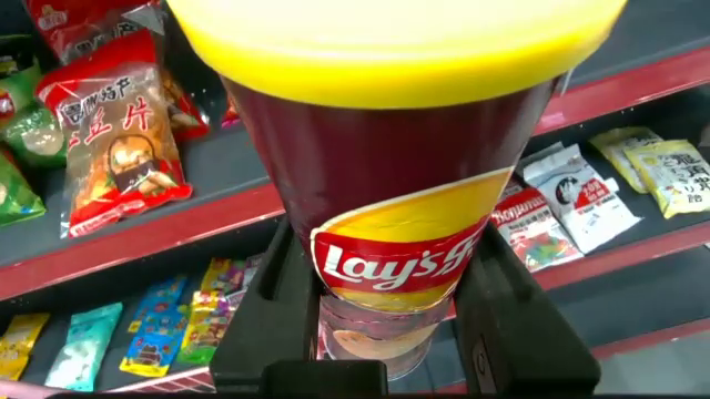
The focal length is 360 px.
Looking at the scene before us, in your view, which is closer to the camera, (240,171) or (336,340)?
(336,340)

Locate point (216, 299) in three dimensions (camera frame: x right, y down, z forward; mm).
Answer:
(-309, 212, 803)

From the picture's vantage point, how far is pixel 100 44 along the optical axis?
52.3 centimetres

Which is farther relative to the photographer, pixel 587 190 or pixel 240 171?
pixel 587 190

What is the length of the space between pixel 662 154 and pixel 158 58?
3.209ft

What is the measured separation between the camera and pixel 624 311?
96.8cm

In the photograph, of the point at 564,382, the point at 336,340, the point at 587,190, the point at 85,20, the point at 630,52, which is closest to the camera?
the point at 564,382

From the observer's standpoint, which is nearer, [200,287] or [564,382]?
[564,382]

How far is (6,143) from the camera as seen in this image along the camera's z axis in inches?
22.08

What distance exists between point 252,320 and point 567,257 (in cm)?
74.6

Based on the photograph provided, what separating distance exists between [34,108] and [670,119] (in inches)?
49.51

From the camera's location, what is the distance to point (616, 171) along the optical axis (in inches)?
31.05

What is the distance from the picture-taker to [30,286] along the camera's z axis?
0.46 m

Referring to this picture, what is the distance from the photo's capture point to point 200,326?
771 millimetres

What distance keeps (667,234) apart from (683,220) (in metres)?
0.05

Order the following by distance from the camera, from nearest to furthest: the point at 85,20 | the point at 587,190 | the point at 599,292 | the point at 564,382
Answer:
the point at 564,382 < the point at 85,20 < the point at 587,190 < the point at 599,292

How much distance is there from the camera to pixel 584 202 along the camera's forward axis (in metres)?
0.72

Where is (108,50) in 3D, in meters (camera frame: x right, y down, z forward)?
(-0.340, -0.212, 0.493)

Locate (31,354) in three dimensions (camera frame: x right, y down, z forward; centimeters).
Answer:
(-77.9, 36.0, 86.3)

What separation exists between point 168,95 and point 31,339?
0.80 meters

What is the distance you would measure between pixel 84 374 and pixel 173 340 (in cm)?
20.3

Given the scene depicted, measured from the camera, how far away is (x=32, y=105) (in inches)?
21.64

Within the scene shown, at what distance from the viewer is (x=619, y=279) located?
3.337ft
